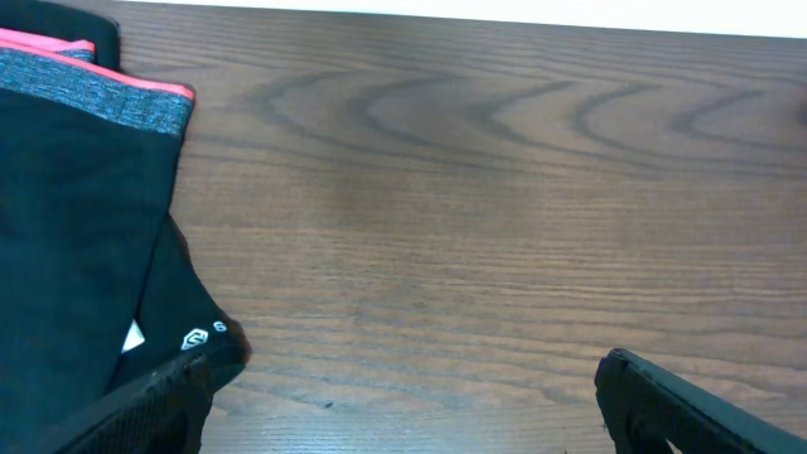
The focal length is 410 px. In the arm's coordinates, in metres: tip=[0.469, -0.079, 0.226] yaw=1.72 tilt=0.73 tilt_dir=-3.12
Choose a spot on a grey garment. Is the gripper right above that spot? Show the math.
Grey garment: pixel (38, 76)
Going straight down, the gripper lands at: (371, 348)
Error right in the image: about -0.265 m
Error up in the image: about 0.200 m
Image right, in the arm's axes = (cos(yaw), sin(yaw)) = (cos(1.72), sin(1.72)) = (-0.149, 0.989)
Image up, in the arm's axes = (-sin(yaw), cos(yaw)) = (-0.989, -0.149)
Move = error right * image right + error up * image up = -0.265 * (-0.149, 0.989) + 0.200 * (-0.989, -0.149) = (-0.158, -0.292) m
Target = tip + move = (0.469, -0.079) + (-0.158, -0.292) = (0.311, -0.371) m
Length of the move = sqrt((-0.158)^2 + (-0.292)^2) = 0.332 m
Lined up (within 0.02 m)? 0.332 >= 0.02, so no
